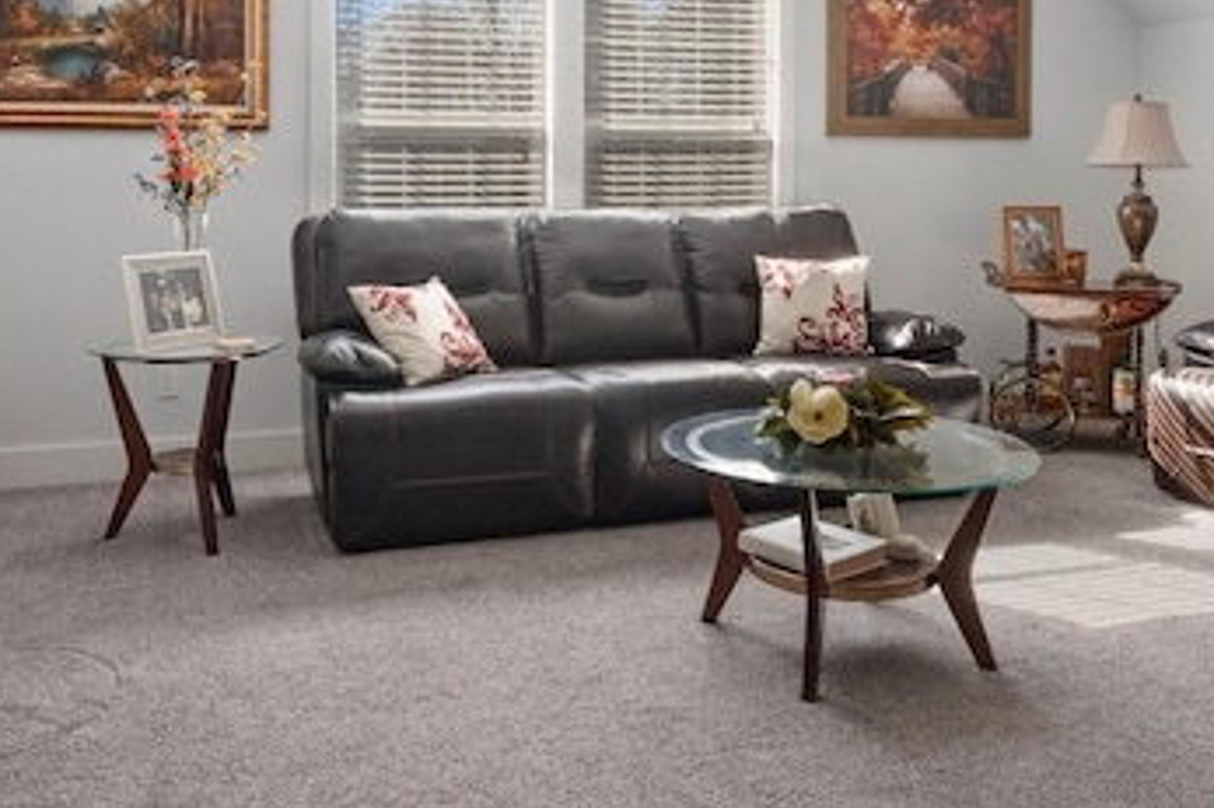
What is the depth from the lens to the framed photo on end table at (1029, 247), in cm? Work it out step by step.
Edge pixels: (1033, 204), (1033, 280)
Actual size across the view ≈ 33.2 cm
Size in pixels = 280 - 204 = 76 px
Focal length ≈ 1280 px
Distance from the camera = focal length * actual size / size in pixels = 1280 * 33.2 / 76 = 559.2 cm
